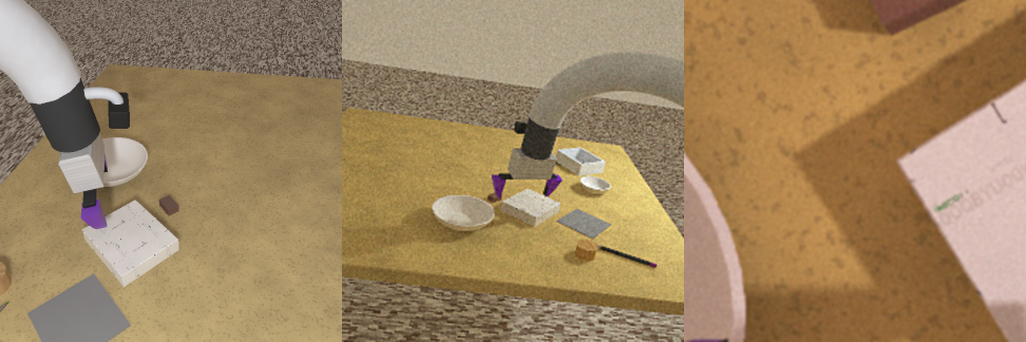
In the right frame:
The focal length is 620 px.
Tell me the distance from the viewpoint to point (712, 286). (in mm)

194 mm.

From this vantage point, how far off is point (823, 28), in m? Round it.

0.20 m.

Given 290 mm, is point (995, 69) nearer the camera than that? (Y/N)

Y.

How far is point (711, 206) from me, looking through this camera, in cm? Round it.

17 cm.

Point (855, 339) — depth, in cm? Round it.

20 cm.

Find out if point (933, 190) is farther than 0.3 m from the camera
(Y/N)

N.

